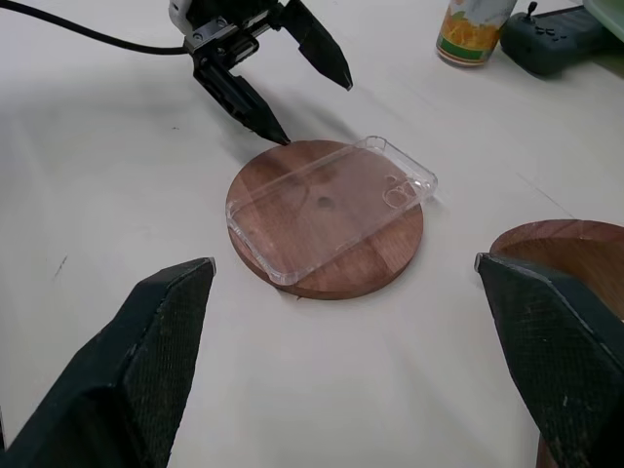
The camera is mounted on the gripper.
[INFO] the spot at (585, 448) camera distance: 0.06 meters
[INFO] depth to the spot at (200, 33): 0.26 meters
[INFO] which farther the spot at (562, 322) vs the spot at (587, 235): the spot at (587, 235)
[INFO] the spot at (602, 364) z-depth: 0.06 meters
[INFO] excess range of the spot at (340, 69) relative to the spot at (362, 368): 0.08 meters
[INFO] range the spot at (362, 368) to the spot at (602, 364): 0.18 meters
